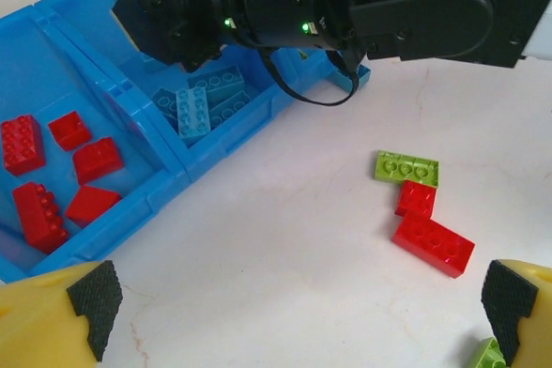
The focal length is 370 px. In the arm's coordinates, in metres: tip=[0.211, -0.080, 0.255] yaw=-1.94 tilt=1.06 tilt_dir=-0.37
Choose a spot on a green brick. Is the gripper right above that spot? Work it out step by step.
Green brick: at (397, 168)
Spot straight below the gripper: (298, 362)
Error right in the picture ~ 0.104 m
Error up in the picture ~ 0.173 m
Picture right, in the arm's axes = (cos(yaw), sin(yaw)) = (cos(-1.94), sin(-1.94)) = (-0.361, -0.933)
Picture up, in the arm's axes = (-sin(yaw), cos(yaw)) = (0.933, -0.361)
Move = error right * picture right + error up * picture up = 0.104 * (-0.361, -0.933) + 0.173 * (0.933, -0.361) = (0.124, -0.159) m
Goal = tip + move = (0.211, -0.080) + (0.124, -0.159) = (0.335, -0.239) m
Length of the move = sqrt(0.124**2 + (-0.159)**2) = 0.202 m
Lined up (within 0.02 m)? 0.202 >= 0.02, so no
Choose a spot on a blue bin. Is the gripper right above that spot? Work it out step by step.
Blue bin: at (44, 79)
Spot straight below the gripper: (298, 362)
Error right in the picture ~ -0.286 m
Error up in the picture ~ 0.272 m
Picture right, in the arm's axes = (cos(yaw), sin(yaw)) = (cos(-1.94), sin(-1.94)) = (-0.361, -0.933)
Picture up, in the arm's axes = (-sin(yaw), cos(yaw)) = (0.933, -0.361)
Move = error right * picture right + error up * picture up = -0.286 * (-0.361, -0.933) + 0.272 * (0.933, -0.361) = (0.357, 0.169) m
Goal = tip + move = (0.211, -0.080) + (0.357, 0.169) = (0.568, 0.089) m
Length of the move = sqrt(0.357**2 + 0.169**2) = 0.395 m
Lined up (within 0.02 m)? 0.395 >= 0.02, so no
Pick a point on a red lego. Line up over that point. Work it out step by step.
Red lego: at (23, 156)
Spot straight below the gripper: (298, 362)
Error right in the picture ~ -0.281 m
Error up in the picture ~ 0.178 m
Picture right, in the arm's axes = (cos(yaw), sin(yaw)) = (cos(-1.94), sin(-1.94)) = (-0.361, -0.933)
Picture up, in the arm's axes = (-sin(yaw), cos(yaw)) = (0.933, -0.361)
Move = error right * picture right + error up * picture up = -0.281 * (-0.361, -0.933) + 0.178 * (0.933, -0.361) = (0.268, 0.198) m
Goal = tip + move = (0.211, -0.080) + (0.268, 0.198) = (0.479, 0.118) m
Length of the move = sqrt(0.268**2 + 0.198**2) = 0.333 m
Lined up before the move (within 0.02 m)? 0.333 >= 0.02, so no
